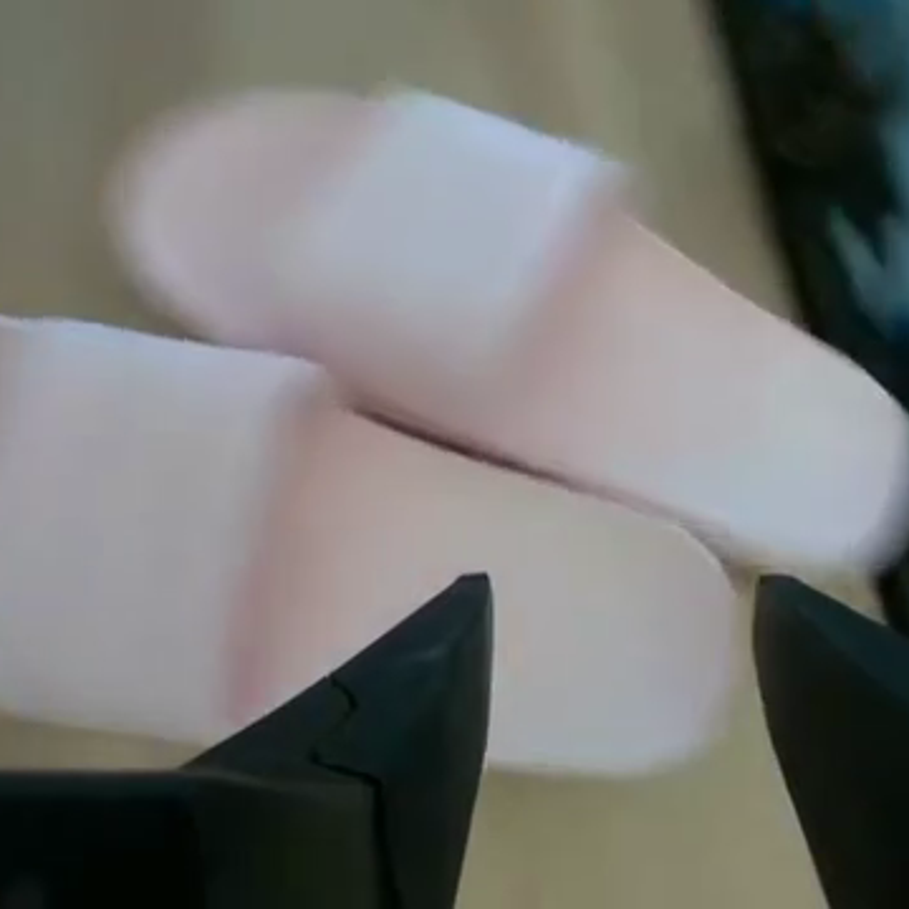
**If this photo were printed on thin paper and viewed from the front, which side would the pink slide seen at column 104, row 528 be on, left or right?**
left

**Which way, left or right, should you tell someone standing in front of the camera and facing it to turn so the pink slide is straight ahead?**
right

